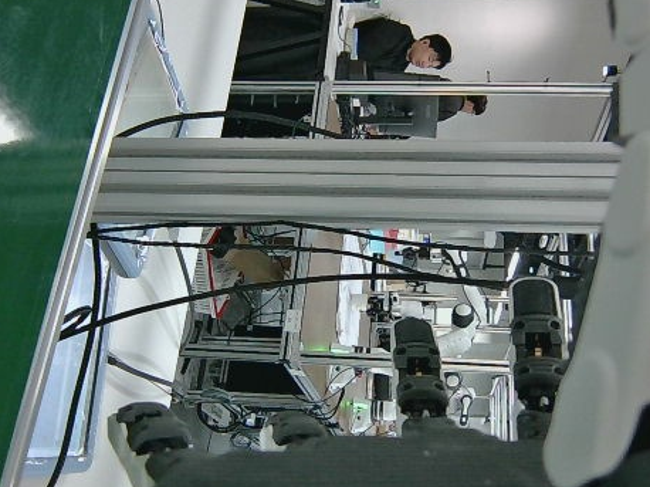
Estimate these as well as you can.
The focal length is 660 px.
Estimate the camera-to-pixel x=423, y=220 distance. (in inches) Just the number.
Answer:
18.2
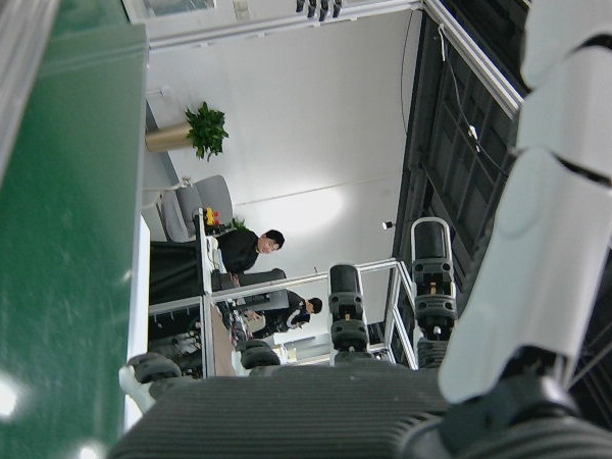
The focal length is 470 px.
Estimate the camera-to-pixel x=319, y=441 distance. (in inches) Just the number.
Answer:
3.2
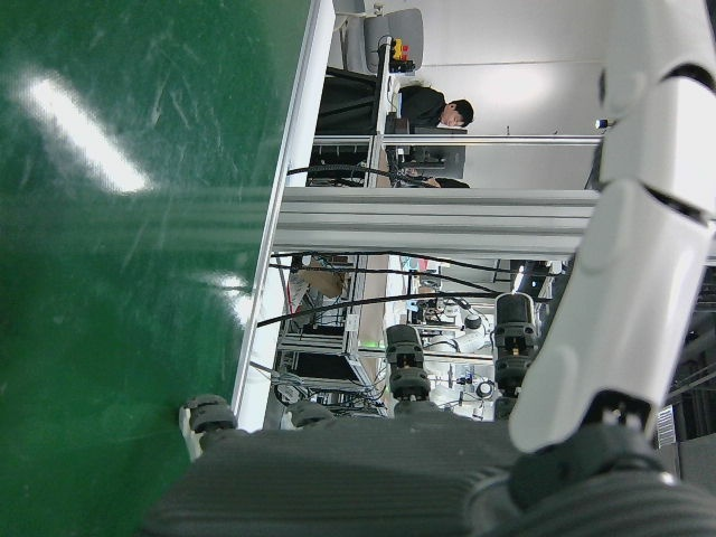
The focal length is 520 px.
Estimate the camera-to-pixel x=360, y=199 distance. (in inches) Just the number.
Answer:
19.6
